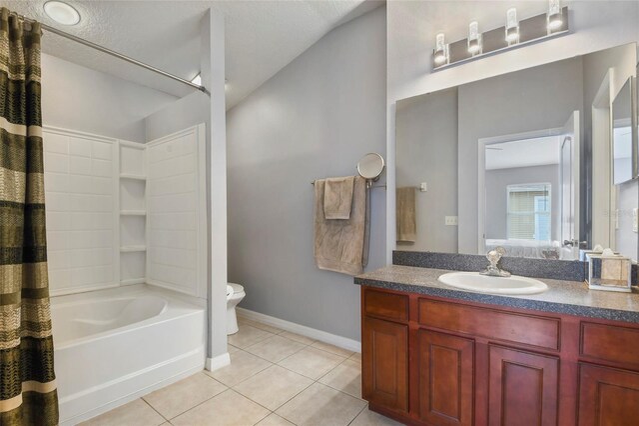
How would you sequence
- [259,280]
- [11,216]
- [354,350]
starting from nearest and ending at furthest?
[11,216]
[354,350]
[259,280]

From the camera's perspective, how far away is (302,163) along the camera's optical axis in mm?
2998

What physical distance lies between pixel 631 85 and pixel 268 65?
8.98 ft

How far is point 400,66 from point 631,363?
6.81ft

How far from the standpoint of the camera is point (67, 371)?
66.2 inches

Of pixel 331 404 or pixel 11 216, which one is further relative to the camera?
pixel 331 404

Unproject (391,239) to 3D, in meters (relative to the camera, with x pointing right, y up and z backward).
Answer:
(0.54, -0.20, -2.24)

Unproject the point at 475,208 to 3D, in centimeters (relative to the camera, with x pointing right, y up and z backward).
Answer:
(101, 3, -194)

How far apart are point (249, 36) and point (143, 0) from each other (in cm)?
82

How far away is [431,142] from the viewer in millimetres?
2117

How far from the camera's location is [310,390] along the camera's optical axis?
205 cm

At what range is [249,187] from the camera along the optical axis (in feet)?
11.5

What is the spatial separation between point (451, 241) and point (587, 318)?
86cm

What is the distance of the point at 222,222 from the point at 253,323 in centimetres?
150

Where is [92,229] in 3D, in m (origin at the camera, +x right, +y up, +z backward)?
(-2.04, -0.15, -2.70)

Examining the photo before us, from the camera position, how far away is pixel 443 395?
4.98 feet

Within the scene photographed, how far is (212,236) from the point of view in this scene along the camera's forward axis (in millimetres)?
2295

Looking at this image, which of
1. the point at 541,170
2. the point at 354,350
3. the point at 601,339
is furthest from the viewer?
the point at 354,350

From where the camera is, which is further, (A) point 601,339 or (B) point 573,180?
(B) point 573,180

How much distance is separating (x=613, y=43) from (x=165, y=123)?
320cm

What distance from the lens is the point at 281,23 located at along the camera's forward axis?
8.40 feet

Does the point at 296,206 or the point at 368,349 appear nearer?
the point at 368,349

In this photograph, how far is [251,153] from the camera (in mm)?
3465
